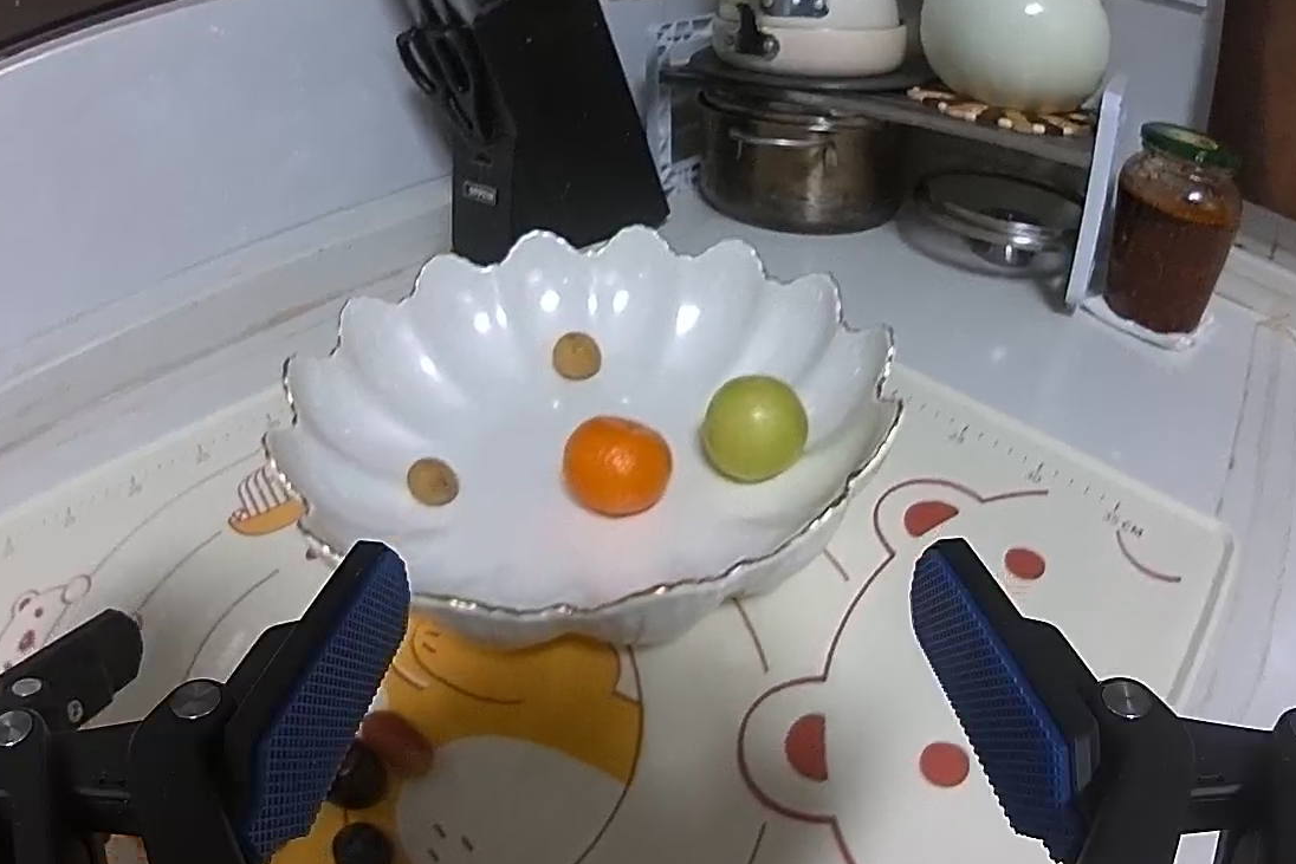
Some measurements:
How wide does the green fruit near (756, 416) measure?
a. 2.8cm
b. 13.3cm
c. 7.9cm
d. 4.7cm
d. 4.7cm
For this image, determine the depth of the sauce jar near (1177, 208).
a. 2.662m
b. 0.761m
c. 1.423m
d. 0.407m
d. 0.407m
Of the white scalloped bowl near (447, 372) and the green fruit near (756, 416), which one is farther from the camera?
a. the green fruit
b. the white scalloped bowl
b. the white scalloped bowl
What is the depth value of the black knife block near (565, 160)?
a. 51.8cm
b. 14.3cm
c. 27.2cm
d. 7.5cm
a. 51.8cm
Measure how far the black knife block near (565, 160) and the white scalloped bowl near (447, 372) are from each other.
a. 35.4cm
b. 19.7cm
b. 19.7cm
